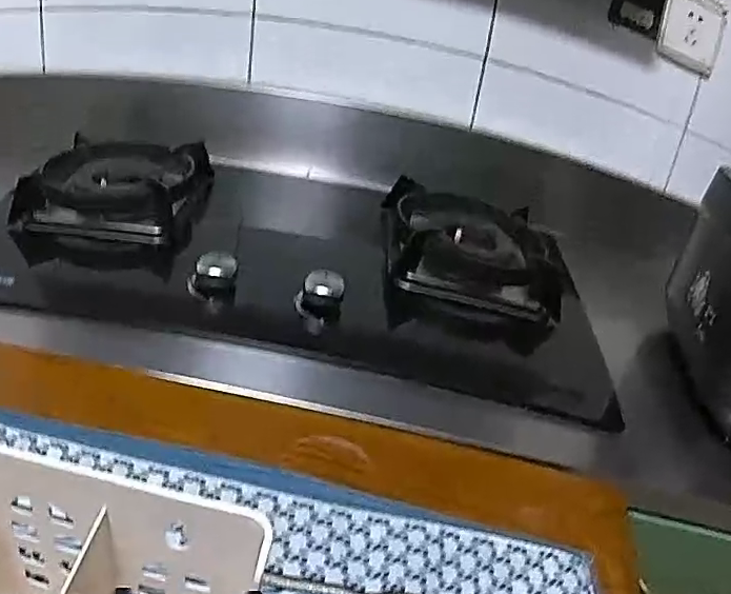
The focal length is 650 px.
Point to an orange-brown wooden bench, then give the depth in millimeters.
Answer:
(183,407), 473 millimeters

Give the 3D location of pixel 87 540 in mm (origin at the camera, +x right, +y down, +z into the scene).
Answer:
(-103, 91, 215)

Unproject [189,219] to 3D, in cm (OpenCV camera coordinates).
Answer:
(-20.7, -9.7, 76.4)

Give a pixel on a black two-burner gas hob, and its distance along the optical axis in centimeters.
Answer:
(288, 259), 72.7 centimeters

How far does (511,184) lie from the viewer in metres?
0.95

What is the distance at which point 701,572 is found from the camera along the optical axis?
603mm

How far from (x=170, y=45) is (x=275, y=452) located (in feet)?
2.25

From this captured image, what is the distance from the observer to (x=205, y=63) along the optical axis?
90.5 cm

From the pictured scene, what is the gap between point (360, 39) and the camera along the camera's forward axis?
0.88 m

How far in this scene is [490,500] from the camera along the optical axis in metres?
0.46

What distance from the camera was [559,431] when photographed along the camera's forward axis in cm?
58.1

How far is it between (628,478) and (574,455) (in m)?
0.06

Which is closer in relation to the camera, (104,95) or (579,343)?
(579,343)

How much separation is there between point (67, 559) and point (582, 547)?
0.36m

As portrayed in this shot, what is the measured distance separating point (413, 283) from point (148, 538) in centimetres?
51.9

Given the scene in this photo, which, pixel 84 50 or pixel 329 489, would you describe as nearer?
pixel 329 489

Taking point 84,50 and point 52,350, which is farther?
point 84,50

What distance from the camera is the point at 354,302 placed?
67.9cm

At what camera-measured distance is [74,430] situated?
0.42m
